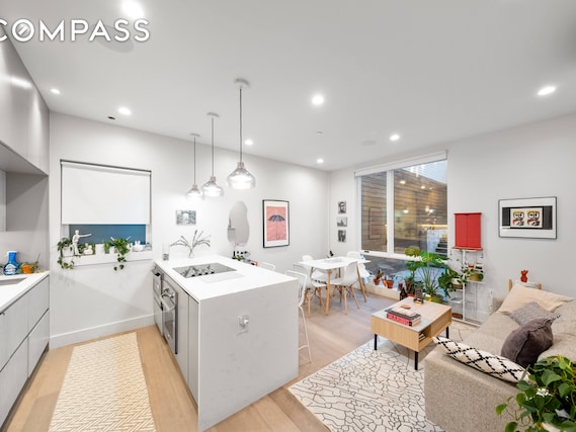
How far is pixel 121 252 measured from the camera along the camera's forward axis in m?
3.20

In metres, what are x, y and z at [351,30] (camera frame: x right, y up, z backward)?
(0.45, 1.30, -1.64)

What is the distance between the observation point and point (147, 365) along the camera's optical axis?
250cm

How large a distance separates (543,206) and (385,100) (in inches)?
101

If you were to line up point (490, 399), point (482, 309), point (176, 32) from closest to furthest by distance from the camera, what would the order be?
point (490, 399) → point (176, 32) → point (482, 309)

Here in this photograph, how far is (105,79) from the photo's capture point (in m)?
2.22

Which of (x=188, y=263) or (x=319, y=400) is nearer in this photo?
(x=319, y=400)

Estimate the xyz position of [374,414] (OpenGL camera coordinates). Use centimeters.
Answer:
(69, -159, -188)

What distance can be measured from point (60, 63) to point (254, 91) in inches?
63.8

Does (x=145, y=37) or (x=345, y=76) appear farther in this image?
(x=345, y=76)

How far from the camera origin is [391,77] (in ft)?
7.09

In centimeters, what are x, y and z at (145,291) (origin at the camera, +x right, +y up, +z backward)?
(-204, -109, -341)

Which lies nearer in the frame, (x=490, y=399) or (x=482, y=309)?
(x=490, y=399)

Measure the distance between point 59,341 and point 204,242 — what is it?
2039 millimetres

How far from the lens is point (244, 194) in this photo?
4.44m

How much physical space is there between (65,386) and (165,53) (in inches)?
120

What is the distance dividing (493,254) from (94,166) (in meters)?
5.70

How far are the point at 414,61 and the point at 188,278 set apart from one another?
9.16 feet

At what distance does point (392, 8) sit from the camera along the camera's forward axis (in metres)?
1.47

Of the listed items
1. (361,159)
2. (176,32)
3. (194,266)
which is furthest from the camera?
(361,159)

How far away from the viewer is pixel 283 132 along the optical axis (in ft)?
11.3

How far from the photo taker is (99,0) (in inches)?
56.7

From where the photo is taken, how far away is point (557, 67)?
6.52 ft
